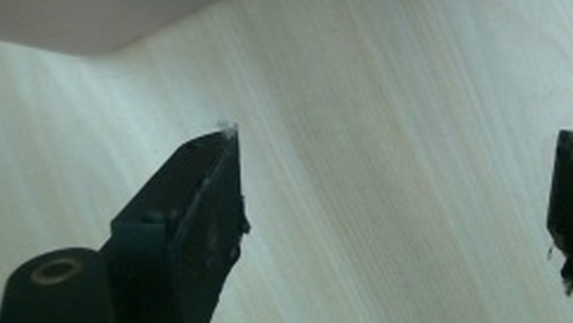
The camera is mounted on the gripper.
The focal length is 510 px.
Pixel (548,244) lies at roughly 22 cm from the camera.
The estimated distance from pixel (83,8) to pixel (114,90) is 6 cm.
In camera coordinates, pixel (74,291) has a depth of 7 cm.
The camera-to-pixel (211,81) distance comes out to 22 cm.
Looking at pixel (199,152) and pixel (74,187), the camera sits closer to pixel (199,152).
